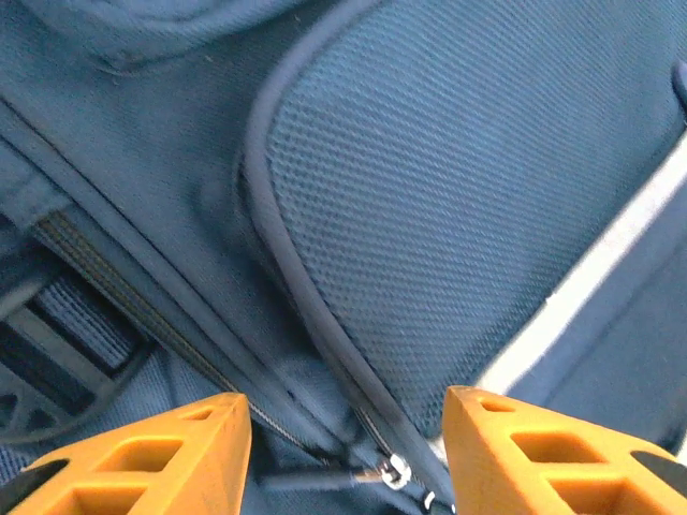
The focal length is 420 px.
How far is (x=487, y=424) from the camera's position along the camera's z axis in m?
0.072

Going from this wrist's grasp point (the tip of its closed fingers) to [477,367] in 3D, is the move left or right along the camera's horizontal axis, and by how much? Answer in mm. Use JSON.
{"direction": "right", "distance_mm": 37}

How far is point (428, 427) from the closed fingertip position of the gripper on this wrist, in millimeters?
27

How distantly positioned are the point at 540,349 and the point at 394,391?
5.4 centimetres

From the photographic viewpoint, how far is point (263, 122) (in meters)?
0.084

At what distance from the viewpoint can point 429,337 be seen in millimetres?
106

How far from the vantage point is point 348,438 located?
0.376ft

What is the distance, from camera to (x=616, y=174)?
150 mm

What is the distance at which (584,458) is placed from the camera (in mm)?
65

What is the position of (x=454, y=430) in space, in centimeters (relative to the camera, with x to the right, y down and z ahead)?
(2.4, 3.6, 8.5)

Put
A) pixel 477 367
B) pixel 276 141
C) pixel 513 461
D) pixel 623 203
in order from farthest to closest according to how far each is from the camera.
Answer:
1. pixel 623 203
2. pixel 477 367
3. pixel 276 141
4. pixel 513 461

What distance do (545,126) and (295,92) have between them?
8.5 centimetres

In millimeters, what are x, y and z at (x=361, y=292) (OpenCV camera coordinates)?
(5, 9, 96)

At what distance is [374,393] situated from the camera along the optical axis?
0.099m

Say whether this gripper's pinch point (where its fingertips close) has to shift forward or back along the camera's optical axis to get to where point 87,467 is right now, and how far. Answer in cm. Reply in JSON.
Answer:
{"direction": "back", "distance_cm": 3.1}

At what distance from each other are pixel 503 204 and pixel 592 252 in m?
0.045

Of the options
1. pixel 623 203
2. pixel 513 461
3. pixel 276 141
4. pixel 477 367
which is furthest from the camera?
pixel 623 203

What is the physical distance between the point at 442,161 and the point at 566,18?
72 mm

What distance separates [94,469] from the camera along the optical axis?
0.062 m

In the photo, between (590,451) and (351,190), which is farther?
(351,190)

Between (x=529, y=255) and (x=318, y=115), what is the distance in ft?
0.258

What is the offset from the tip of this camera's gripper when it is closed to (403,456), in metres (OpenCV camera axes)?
(0.016, 0.018, 0.015)

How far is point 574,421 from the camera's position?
7.2 cm

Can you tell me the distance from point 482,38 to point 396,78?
0.110 ft

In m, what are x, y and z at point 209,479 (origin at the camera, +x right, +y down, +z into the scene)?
(-0.022, 0.038, 0.070)
